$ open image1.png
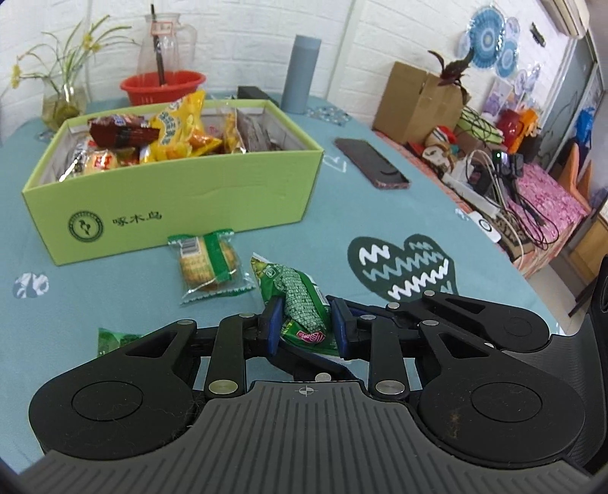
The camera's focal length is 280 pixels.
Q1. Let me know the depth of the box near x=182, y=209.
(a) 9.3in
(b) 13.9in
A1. (a)

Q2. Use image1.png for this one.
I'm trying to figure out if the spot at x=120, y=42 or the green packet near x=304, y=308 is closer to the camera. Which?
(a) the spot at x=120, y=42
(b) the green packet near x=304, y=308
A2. (b)

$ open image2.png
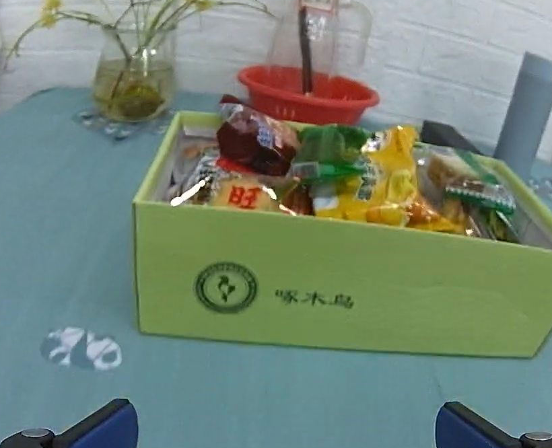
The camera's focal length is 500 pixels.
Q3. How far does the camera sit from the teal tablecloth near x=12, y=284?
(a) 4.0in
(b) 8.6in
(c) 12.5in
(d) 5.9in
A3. (c)

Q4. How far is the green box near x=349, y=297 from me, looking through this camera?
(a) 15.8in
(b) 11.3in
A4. (b)

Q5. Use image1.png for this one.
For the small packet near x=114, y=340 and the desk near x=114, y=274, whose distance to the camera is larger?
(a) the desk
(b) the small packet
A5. (a)

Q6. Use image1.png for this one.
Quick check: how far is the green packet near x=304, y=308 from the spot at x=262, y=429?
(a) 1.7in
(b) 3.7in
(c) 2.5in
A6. (b)

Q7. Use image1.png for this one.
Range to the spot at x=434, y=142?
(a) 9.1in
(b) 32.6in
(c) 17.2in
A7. (b)

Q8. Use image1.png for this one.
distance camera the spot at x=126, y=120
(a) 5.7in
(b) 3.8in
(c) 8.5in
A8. (c)

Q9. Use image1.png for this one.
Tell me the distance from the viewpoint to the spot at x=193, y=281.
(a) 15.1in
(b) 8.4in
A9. (b)

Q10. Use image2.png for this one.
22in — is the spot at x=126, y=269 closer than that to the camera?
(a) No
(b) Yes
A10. (b)

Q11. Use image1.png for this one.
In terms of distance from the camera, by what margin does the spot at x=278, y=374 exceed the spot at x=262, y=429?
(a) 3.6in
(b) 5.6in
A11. (b)

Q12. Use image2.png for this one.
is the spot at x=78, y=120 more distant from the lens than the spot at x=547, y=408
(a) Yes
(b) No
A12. (a)

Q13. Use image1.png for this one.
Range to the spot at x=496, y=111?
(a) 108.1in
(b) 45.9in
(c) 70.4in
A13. (b)

